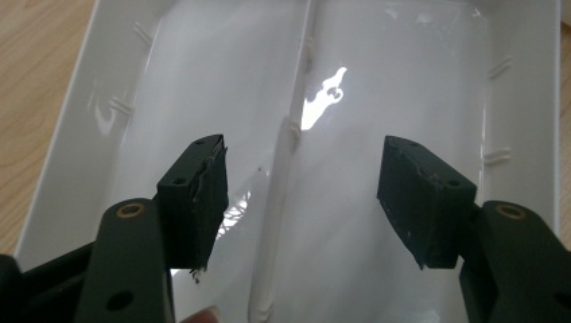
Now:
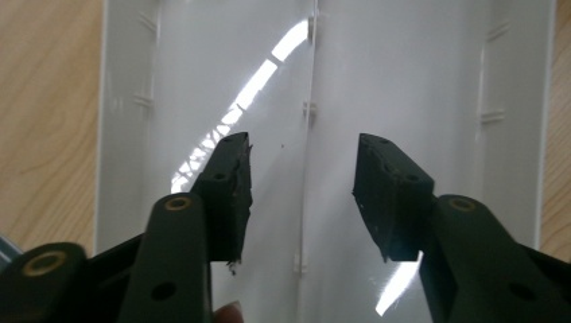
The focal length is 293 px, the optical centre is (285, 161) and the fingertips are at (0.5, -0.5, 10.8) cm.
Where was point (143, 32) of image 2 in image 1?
[136, 42]
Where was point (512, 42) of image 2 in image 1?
[516, 77]
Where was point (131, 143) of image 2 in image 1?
[99, 147]
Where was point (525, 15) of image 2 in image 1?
[529, 50]
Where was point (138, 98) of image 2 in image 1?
[117, 105]
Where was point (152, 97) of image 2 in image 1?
[134, 106]
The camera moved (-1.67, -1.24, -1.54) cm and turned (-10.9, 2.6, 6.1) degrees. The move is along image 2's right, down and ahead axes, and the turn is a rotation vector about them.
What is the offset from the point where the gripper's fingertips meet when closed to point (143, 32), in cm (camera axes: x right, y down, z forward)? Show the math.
In image 1: (136, 42)
Lens distortion: small
With the camera's turn undone = (136, 42) rotated by (10.9, -2.6, -6.1) degrees = (86, -13)
Shift in x = 86 - 143 = -57 px
Pixels from centre = 86 - 285 = -199 px
Depth = (focal length * move right - pixels from centre * move ahead) / shift = (293 * (-1.67) - (-199) * (-1.54)) / (-57) = (-489.31 - 306.46) / (-57) = -795.77 / (-57) = 14.0 cm
Right of the camera = (x - centre x) * depth / focal length = (143 - 285) * 14.0 / 293 = -6.8 cm
Down from the camera = (y - centre y) * depth / focal length = (32 - 161) * 14.0 / 293 = -6.2 cm
From the fingertips = (right, down, depth) - fingertips = (-6.8, -6.2, 14.0) - (0.5, -0.5, 10.8) = (-7.3, -5.7, 3.2) cm
Would the fingertips close on that exact spot? no
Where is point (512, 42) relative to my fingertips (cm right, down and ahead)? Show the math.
In image 1: (516, 77)
Lens distortion: small
With the camera's turn undone = (516, 77) rotated by (10.9, -2.6, -6.1) degrees = (500, -9)
Shift in y = -9 - 42 = -51 px
Pixels from centre = -9 - 161 = -170 px
Depth = (focal length * move down - pixels from centre * move ahead) / shift = (293 * (-1.24) - (-170) * (-1.54)) / (-51) = (-363.32 - 261.8) / (-51) = -625.12 / (-51) = 12.3 cm
Right of the camera = (x - centre x) * depth / focal length = (512 - 285) * 12.3 / 293 = 9.5 cm
Down from the camera = (y - centre y) * depth / focal length = (42 - 161) * 12.3 / 293 = -5.0 cm
From the fingertips = (right, down, depth) - fingertips = (9.5, -5.0, 12.3) - (0.5, -0.5, 10.8) = (9.0, -4.5, 1.5) cm
Would the fingertips close on that exact spot? no
